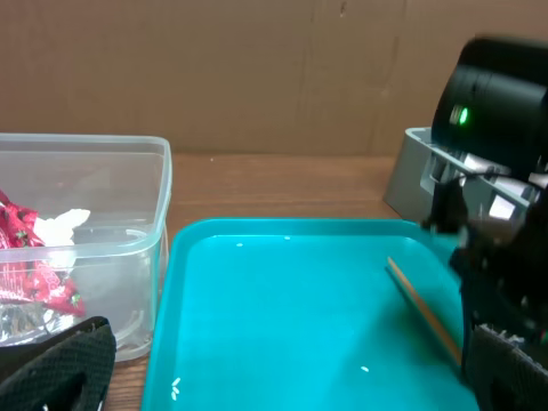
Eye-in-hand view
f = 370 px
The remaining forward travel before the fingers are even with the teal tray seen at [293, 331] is 15.7 centimetres.
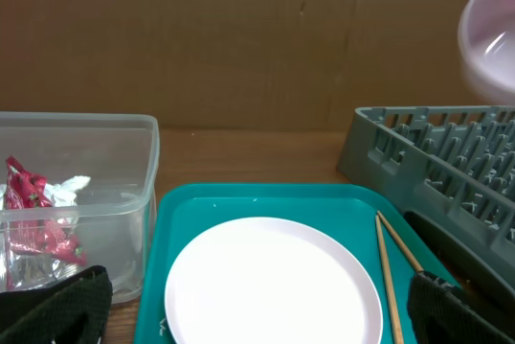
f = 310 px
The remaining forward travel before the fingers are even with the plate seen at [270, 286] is 14.5 centimetres.
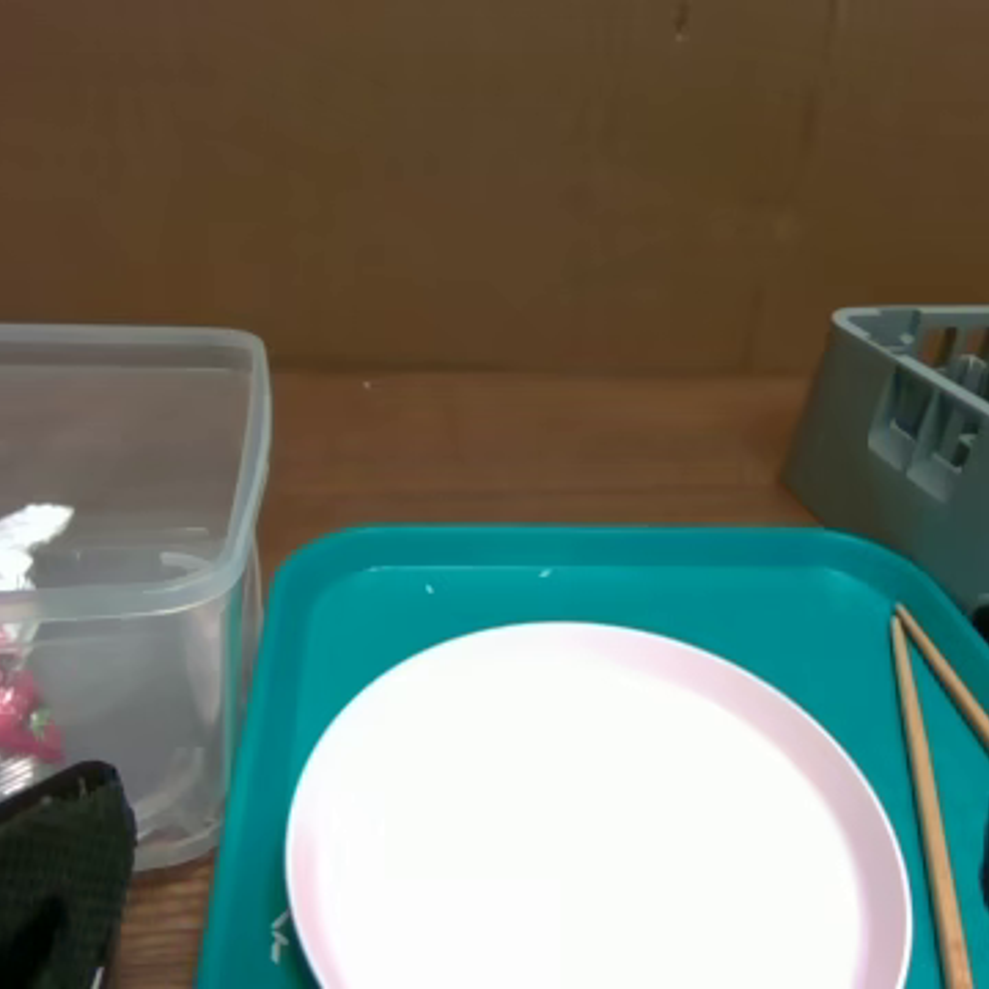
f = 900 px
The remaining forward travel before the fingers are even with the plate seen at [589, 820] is 14.5 centimetres.
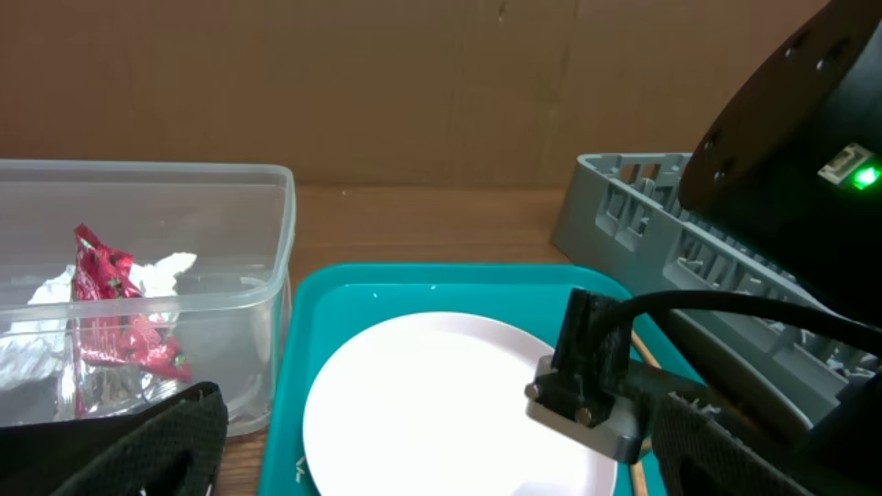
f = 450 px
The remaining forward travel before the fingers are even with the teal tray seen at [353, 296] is 26.1 centimetres.
